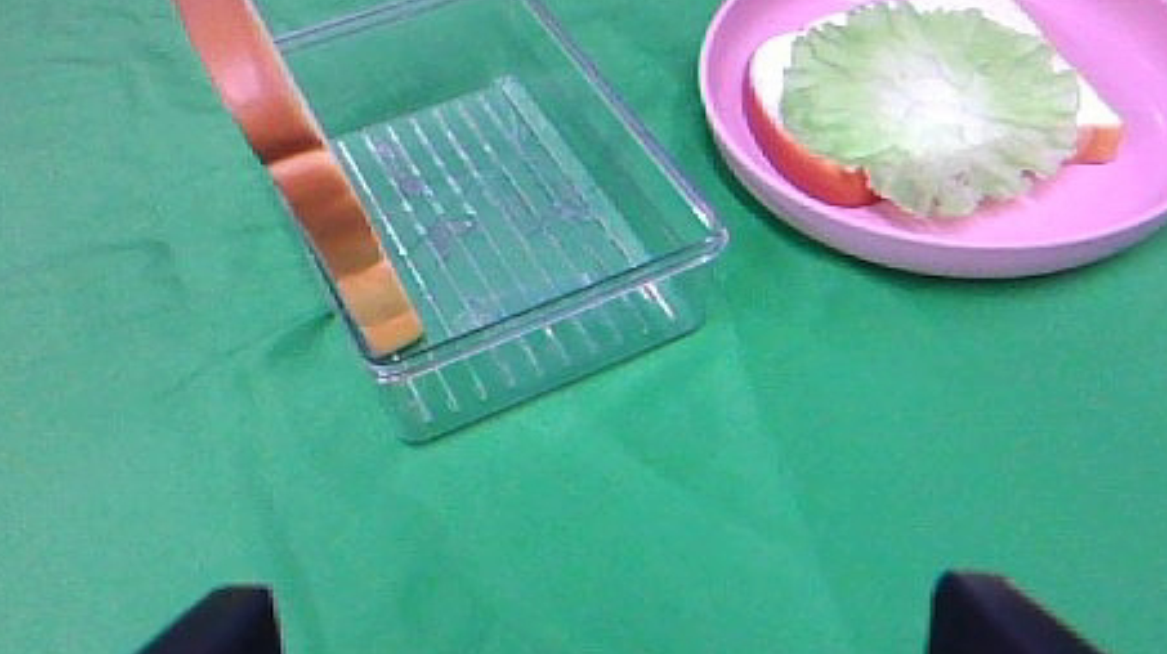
[INFO] the lettuce at pixel (944, 101)_width (centimeters): 11.3
[INFO] the lettuce at pixel (944, 101) z-depth (centimeters): 51.0
